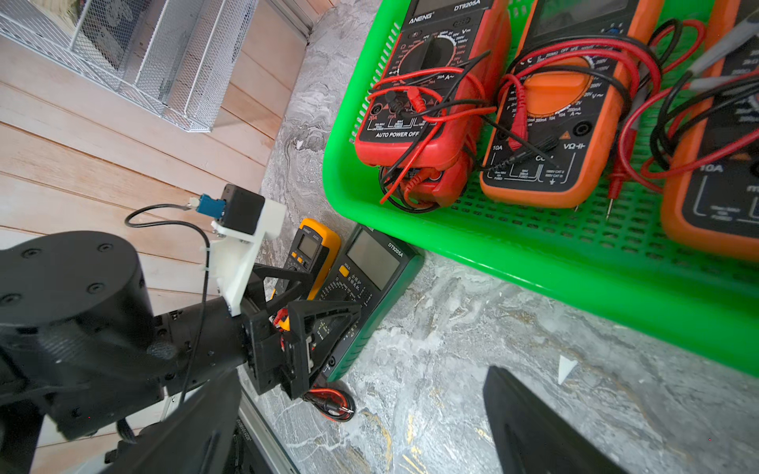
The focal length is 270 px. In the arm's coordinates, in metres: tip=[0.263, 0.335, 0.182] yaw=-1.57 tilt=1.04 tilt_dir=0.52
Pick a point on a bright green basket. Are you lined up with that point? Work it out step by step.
Bright green basket: pixel (620, 287)
Spot straight below the gripper: (501, 365)
Error right in the image ≈ 0.078 m
Error up in the image ≈ 0.035 m
Image right, in the arm's axes = (cos(yaw), sin(yaw)) = (cos(-1.57), sin(-1.57)) = (0.001, -1.000)
Image up, in the arm's axes = (-sin(yaw), cos(yaw)) = (1.000, 0.001)
Move = error right × image right + error up × image up = 0.078 × (0.001, -1.000) + 0.035 × (1.000, 0.001) = (0.035, -0.078) m
Goal = tip + move = (0.263, 0.335) + (0.035, -0.078) = (0.298, 0.257) m
Distance to move = √(0.035² + (-0.078)²) = 0.085 m
Lined up (within 0.02 m)? 0.085 ≥ 0.02, so no
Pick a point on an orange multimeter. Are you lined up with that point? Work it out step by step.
Orange multimeter: pixel (573, 102)
Spot straight below the gripper: (501, 365)
Error right in the image ≈ 0.088 m
Error up in the image ≈ 0.160 m
Image right, in the arm's axes = (cos(yaw), sin(yaw)) = (cos(-1.57), sin(-1.57)) = (0.001, -1.000)
Image up, in the arm's axes = (-sin(yaw), cos(yaw)) = (1.000, 0.001)
Move = error right × image right + error up × image up = 0.088 × (0.001, -1.000) + 0.160 × (1.000, 0.001) = (0.160, -0.088) m
Goal = tip + move = (0.263, 0.335) + (0.160, -0.088) = (0.423, 0.247) m
Distance to move = √(0.160² + (-0.088)²) = 0.183 m
Lined up (within 0.02 m)? 0.183 ≥ 0.02, so no
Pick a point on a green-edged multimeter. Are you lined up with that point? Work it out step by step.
Green-edged multimeter: pixel (378, 264)
Spot straight below the gripper: (501, 365)
Error right in the image ≈ -0.100 m
Error up in the image ≈ 0.090 m
Image right, in the arm's axes = (cos(yaw), sin(yaw)) = (cos(-1.57), sin(-1.57)) = (0.001, -1.000)
Image up, in the arm's axes = (-sin(yaw), cos(yaw)) = (1.000, 0.001)
Move = error right × image right + error up × image up = -0.100 × (0.001, -1.000) + 0.090 × (1.000, 0.001) = (0.090, 0.100) m
Goal = tip + move = (0.263, 0.335) + (0.090, 0.100) = (0.353, 0.435) m
Distance to move = √(0.090² + 0.100²) = 0.135 m
Lined up (within 0.02 m)? 0.135 ≥ 0.02, so no
